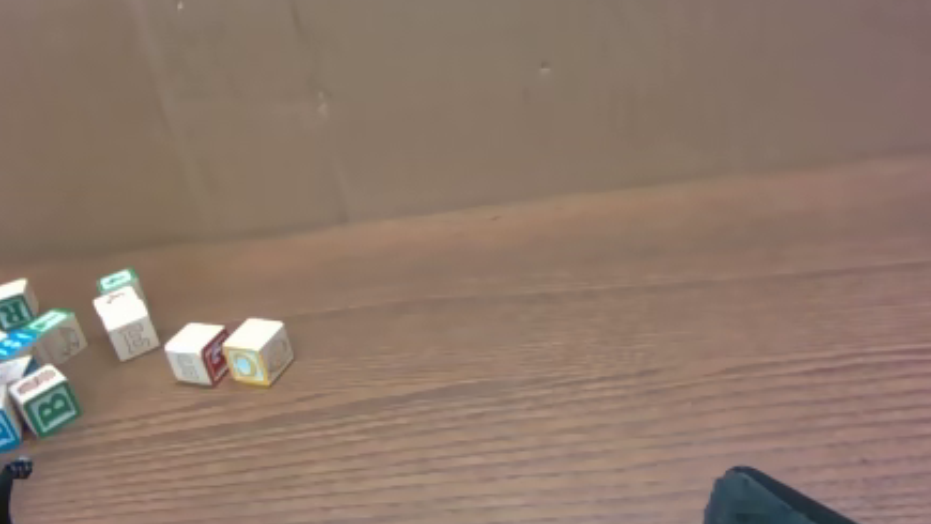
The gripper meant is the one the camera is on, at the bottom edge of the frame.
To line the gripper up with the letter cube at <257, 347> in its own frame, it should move 76 mm left and 166 mm down.
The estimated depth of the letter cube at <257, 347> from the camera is 432 mm.
